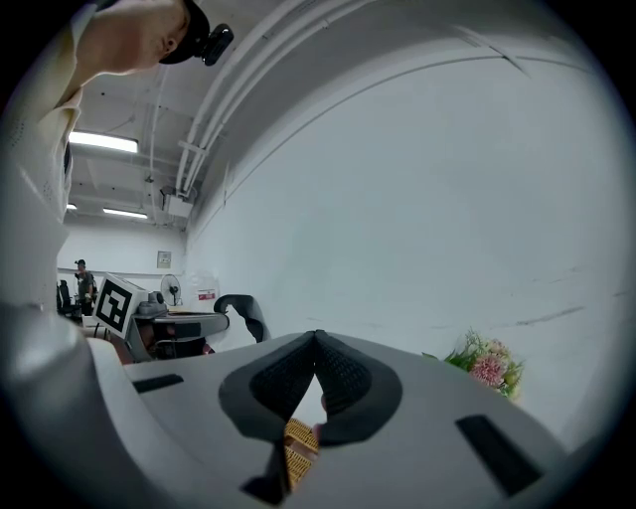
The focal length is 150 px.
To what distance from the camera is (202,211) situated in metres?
2.254

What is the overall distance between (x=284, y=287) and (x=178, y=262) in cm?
480.6

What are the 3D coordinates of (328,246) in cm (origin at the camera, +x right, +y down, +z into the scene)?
(4.4, -4.5, 58.1)

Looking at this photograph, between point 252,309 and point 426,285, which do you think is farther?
point 252,309

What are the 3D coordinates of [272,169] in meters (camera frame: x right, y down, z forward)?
(-0.297, -0.590, 0.901)

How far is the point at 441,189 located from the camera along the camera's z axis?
338mm

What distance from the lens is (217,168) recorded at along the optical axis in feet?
6.305

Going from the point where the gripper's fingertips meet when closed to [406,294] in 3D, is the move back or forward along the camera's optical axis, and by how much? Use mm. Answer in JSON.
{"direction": "forward", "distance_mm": 284}

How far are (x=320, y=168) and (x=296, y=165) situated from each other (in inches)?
7.59

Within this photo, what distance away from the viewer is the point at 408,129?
38.9 cm

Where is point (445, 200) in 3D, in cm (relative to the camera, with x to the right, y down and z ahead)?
(36.3, -16.2, 33.3)

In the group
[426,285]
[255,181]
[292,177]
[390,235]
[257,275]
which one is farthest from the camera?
[255,181]

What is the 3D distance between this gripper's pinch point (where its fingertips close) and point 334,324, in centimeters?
47.3

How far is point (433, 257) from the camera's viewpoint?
0.352 meters

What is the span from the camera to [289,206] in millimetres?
749

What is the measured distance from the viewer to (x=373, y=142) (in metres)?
0.479

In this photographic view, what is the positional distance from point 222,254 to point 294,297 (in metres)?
1.102

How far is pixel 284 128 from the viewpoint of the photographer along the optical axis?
2.907 ft

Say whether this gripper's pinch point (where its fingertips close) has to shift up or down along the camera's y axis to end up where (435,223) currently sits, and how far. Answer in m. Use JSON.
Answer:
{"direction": "up", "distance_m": 0.149}

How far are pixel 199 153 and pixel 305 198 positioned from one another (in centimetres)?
172.3

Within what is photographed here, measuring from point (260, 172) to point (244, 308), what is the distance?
96.2 centimetres

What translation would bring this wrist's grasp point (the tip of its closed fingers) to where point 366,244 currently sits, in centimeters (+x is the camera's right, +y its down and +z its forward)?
(17.0, -9.8, 37.9)

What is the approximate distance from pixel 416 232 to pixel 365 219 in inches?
6.83

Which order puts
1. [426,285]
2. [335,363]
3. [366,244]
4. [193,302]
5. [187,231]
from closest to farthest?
[335,363] → [426,285] → [366,244] → [193,302] → [187,231]

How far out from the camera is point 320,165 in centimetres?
64.1

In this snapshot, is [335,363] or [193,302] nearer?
[335,363]

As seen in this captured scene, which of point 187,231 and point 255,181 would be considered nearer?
point 255,181
